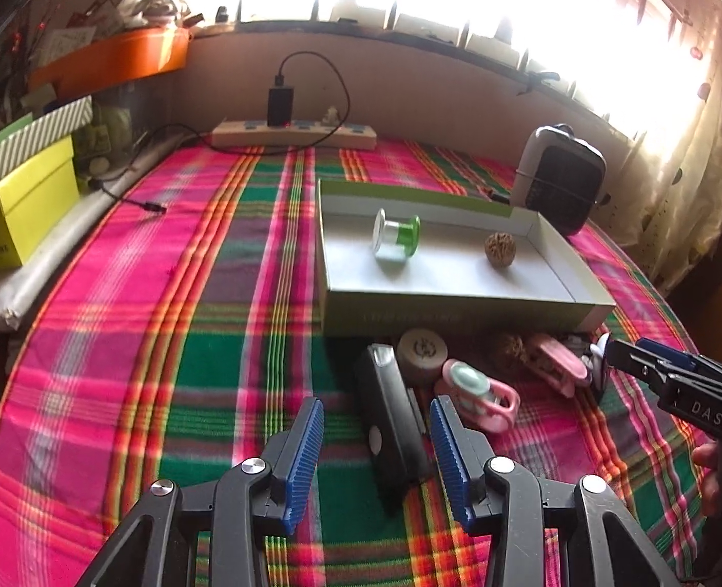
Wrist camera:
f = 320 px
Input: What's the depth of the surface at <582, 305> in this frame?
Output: 7.6 inches
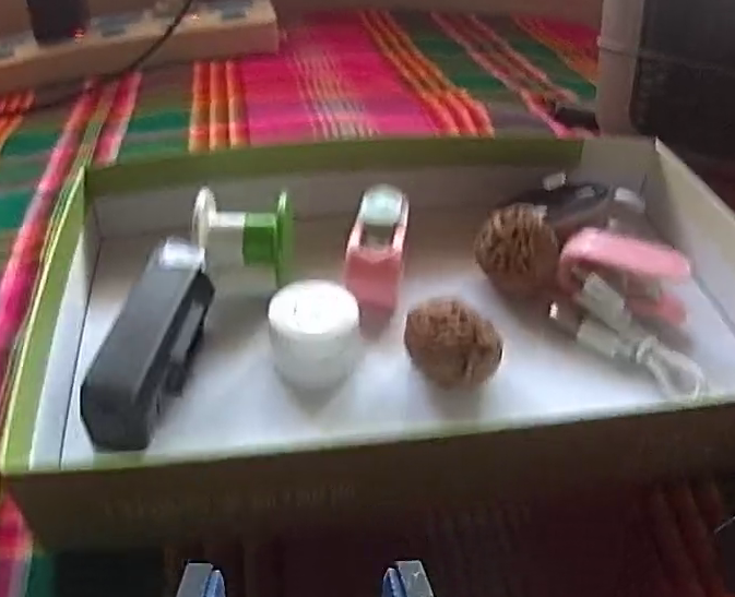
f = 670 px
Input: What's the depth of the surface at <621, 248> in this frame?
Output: 8.9 inches
